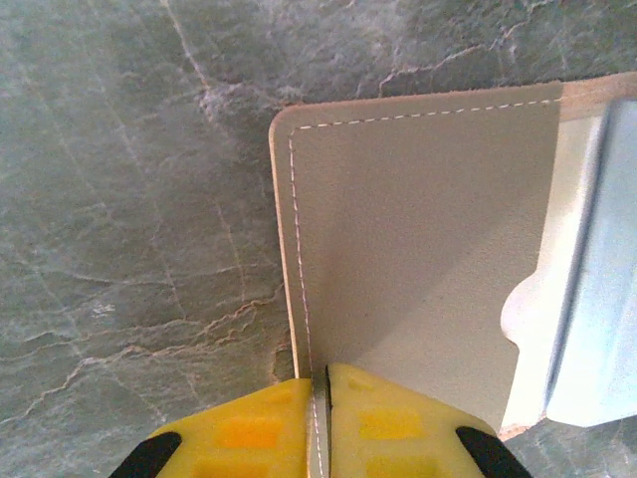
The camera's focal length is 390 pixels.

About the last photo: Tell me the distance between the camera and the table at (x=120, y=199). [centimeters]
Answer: 7.4 centimetres
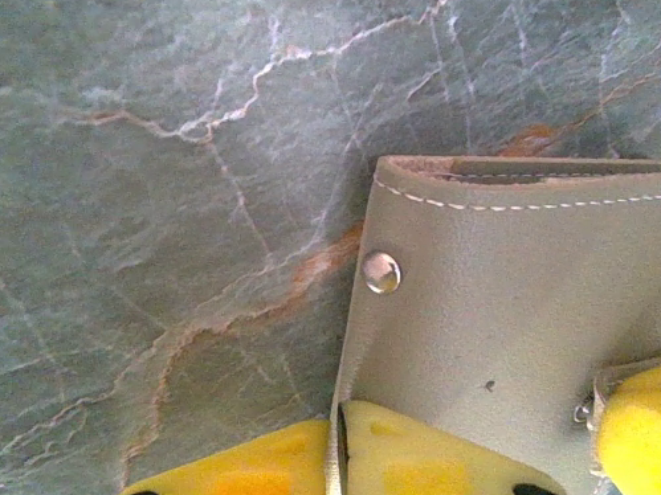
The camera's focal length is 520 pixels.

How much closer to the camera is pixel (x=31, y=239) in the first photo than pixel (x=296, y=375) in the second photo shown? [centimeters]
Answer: 2.1 centimetres
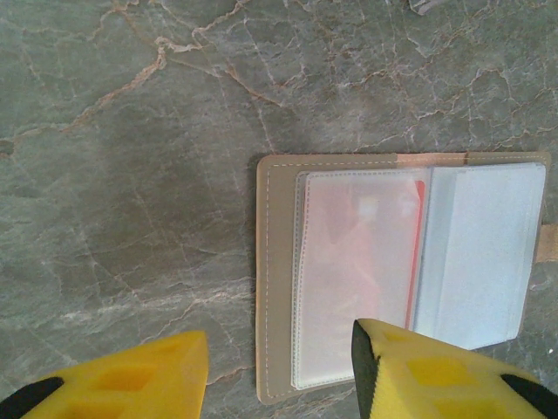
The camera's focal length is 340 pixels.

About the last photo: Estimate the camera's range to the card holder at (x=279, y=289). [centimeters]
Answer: 13.5 centimetres
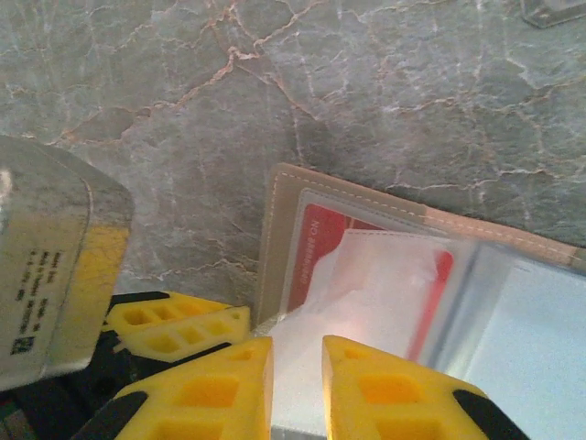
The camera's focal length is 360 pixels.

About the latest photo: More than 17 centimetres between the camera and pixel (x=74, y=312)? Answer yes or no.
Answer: no
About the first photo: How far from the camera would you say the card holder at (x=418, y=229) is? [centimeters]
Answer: 8.9 centimetres
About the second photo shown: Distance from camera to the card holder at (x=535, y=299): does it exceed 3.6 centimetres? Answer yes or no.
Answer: yes
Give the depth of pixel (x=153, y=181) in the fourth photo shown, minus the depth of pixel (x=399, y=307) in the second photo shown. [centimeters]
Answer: 9.9 centimetres
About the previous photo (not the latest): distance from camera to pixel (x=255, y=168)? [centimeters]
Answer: 12.8 centimetres
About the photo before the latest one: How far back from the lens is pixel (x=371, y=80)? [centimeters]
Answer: 13.7 centimetres
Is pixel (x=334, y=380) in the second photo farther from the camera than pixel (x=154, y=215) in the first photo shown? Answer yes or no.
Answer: yes
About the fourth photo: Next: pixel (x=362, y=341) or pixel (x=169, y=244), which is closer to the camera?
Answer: pixel (x=362, y=341)
